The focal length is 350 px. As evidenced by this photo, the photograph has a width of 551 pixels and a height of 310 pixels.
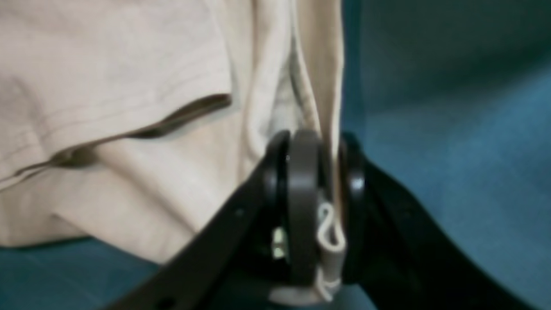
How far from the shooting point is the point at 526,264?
111 mm

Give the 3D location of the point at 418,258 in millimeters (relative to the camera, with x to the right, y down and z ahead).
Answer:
(27, 20, 63)

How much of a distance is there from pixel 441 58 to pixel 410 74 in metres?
0.01

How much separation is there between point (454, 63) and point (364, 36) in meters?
0.03

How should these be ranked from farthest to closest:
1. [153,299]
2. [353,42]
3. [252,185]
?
[353,42]
[252,185]
[153,299]

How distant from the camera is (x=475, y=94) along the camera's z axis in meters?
0.11

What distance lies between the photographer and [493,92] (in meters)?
0.11

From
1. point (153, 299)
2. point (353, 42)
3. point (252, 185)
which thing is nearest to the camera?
point (153, 299)

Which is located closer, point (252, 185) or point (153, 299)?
point (153, 299)

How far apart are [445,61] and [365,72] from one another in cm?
2.8

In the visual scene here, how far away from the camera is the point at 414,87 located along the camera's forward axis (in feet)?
0.40

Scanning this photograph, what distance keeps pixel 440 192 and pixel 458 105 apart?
32mm

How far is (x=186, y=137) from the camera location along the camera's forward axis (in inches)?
5.78

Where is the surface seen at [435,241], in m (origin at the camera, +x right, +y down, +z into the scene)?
(0.032, 0.018, 0.067)

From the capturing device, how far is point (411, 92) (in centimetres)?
12.3

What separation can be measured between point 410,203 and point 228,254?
0.140 ft

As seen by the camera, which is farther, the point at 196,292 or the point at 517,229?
the point at 517,229

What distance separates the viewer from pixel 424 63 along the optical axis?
120 millimetres

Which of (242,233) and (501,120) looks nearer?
(242,233)

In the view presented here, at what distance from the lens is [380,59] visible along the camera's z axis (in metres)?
0.13

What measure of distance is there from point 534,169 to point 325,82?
7.7 centimetres

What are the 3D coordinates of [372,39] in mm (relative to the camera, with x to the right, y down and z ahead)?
(35, -42, 127)

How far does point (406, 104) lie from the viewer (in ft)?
0.41
